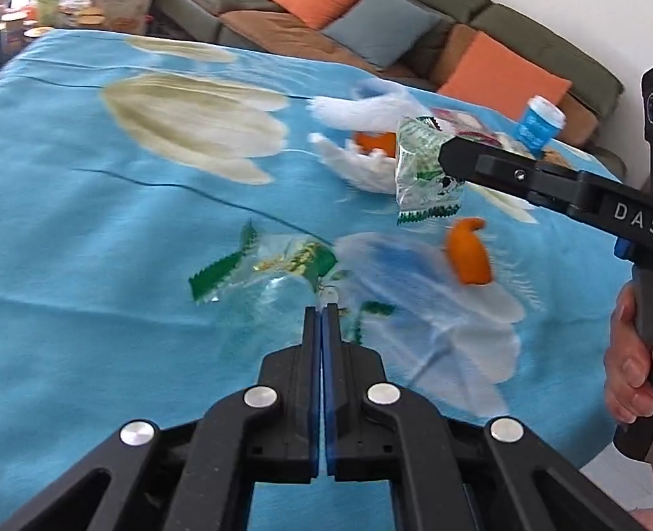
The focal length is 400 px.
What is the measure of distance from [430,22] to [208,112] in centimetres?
149.1

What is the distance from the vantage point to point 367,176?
0.269 m

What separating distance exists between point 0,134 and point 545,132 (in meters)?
0.595

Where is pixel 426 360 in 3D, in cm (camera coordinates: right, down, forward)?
(5.3, 5.1, 20.2)

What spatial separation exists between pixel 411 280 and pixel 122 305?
16.3 centimetres

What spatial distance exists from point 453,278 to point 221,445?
21.5 centimetres

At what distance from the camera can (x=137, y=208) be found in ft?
0.644

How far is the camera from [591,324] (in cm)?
27.9

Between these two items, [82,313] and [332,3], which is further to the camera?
[332,3]

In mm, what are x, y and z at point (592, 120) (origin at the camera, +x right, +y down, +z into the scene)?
(1012, -507, 1171)

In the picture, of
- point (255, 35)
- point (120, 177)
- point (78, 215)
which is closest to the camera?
point (78, 215)

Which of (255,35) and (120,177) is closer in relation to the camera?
(120,177)

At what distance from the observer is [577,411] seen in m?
0.213

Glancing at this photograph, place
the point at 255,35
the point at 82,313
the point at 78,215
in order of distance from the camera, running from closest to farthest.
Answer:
the point at 82,313, the point at 78,215, the point at 255,35

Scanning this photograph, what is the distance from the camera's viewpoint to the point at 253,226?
221mm

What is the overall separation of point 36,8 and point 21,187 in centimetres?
105.1

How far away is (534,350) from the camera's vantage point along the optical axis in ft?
0.776

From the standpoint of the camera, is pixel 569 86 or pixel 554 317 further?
pixel 569 86

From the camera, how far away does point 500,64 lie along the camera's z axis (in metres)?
1.233

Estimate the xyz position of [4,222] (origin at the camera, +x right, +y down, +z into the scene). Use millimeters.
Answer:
(-165, -16, 153)

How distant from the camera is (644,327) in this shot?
0.488 feet

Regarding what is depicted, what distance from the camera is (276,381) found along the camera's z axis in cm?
9.1

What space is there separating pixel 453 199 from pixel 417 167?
2.5 centimetres
